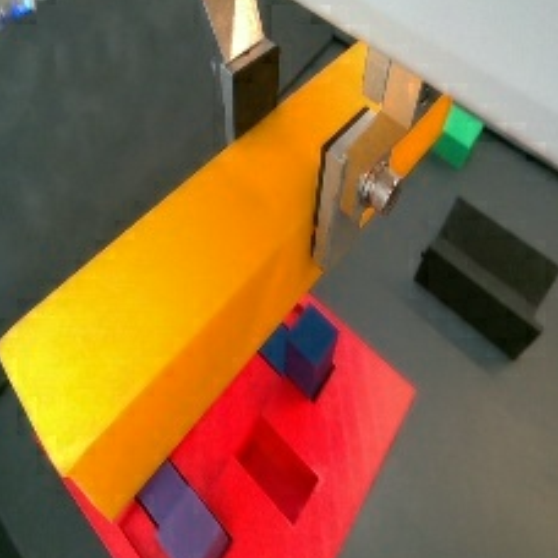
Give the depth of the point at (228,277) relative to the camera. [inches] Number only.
5.0
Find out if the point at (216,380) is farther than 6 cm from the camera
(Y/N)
Y
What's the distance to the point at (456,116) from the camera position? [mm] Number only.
518
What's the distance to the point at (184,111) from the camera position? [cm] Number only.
47.5
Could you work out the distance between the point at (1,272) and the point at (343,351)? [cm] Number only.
33.8
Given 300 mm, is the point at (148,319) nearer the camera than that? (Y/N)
Y
